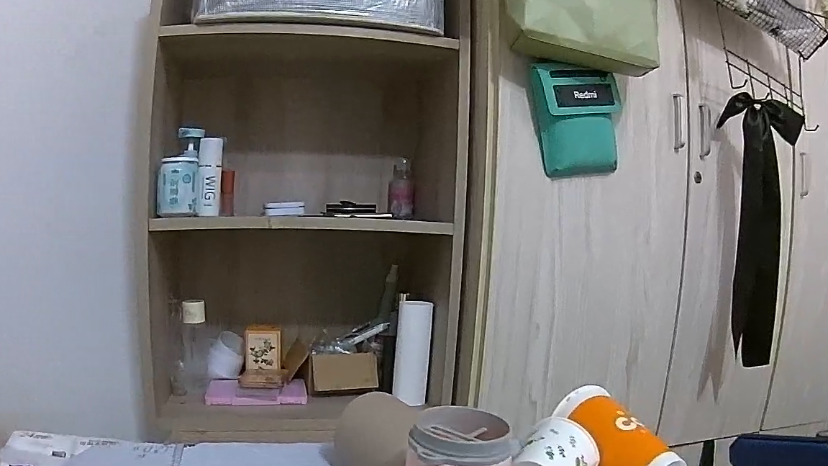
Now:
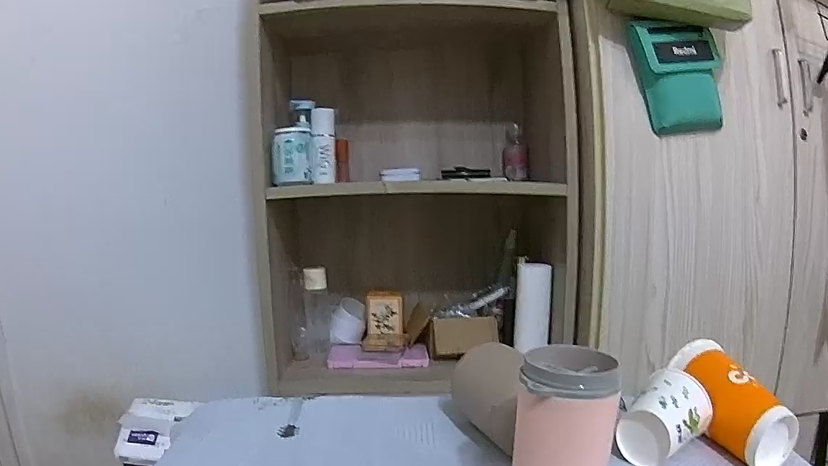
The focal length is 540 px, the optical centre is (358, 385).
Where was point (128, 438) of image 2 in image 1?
out of view
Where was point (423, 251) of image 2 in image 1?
[304, 285]
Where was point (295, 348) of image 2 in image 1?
[173, 382]
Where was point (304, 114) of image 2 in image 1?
[193, 142]
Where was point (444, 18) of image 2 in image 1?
[343, 50]
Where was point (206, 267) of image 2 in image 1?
[86, 295]
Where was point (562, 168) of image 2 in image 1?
[450, 206]
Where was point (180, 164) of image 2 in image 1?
[65, 187]
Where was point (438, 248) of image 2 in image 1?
[319, 282]
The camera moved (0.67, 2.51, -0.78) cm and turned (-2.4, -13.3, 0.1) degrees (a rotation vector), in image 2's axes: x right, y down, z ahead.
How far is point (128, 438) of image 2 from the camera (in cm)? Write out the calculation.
Same point in image 1: out of view, so can't triangulate
Depth ≈ 99.5 cm
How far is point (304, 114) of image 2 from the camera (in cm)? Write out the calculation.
Same point in image 1: (193, 142)
Lens distortion: too large to triangulate
Depth ≈ 79.5 cm
